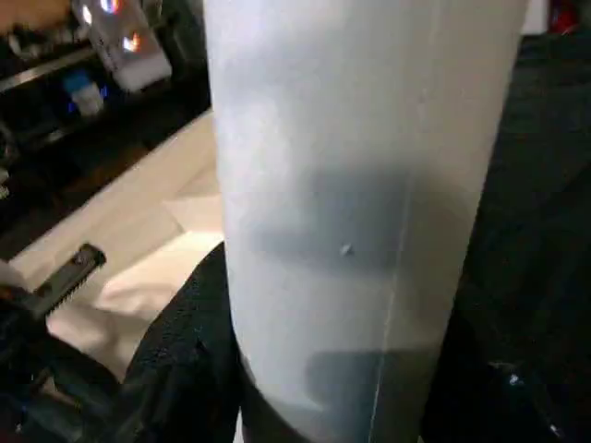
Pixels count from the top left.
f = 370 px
Q: Which has the larger distance to the camera, the spot at pixel 245,393 or the white tube at 359,185?
A: The spot at pixel 245,393.
Q: How much farther from the camera is the spot at pixel 499,162 than the spot at pixel 468,45 in centimetres? Round it.
A: 24 centimetres.
Q: Quick one: depth of the spot at pixel 309,240 in centimetres? Round it.
A: 5 centimetres.
Q: How far do you reckon the spot at pixel 468,45 is from the white tube at 359,185 in centimetres? Round it.
A: 2 centimetres.
Q: Please report the distance between the lens and the spot at pixel 301,374. Report lengths in centimetres. Round it.
A: 6 centimetres.
Q: what depth is the spot at pixel 487,340 at
Report lengths in centimetres. Round it.
A: 7 centimetres.
Q: Tell me the distance from the camera to the spot at pixel 396,429. Report lengths in centimetres. Round it.
A: 7 centimetres.
